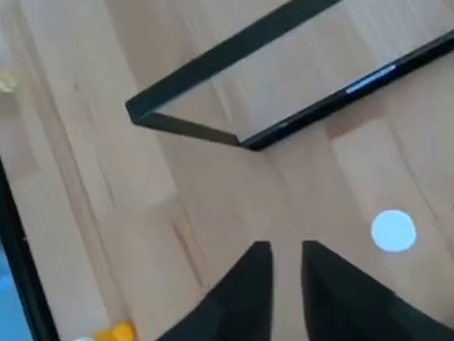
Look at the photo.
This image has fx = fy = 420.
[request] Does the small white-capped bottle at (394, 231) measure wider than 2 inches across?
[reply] nope
